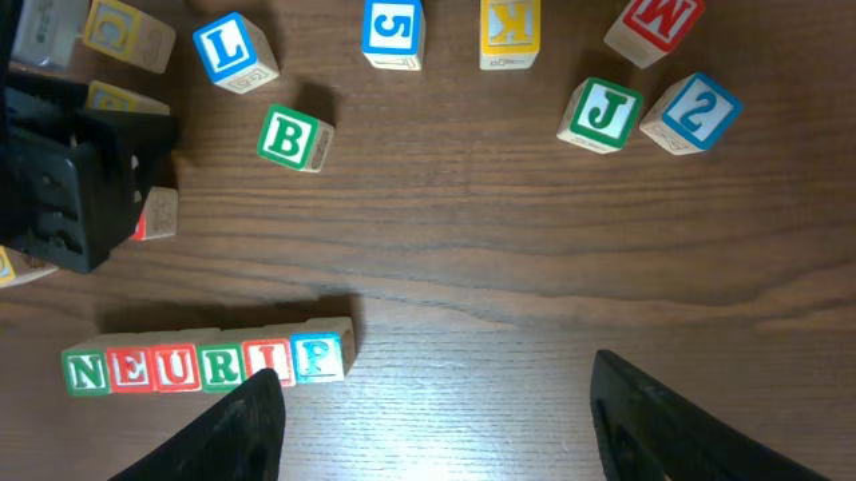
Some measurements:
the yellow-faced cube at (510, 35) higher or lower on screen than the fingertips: higher
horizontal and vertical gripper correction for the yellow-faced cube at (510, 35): 4.4 centimetres to the right, then 7.4 centimetres up
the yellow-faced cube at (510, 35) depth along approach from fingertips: 17.5 centimetres
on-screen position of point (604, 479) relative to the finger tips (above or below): below
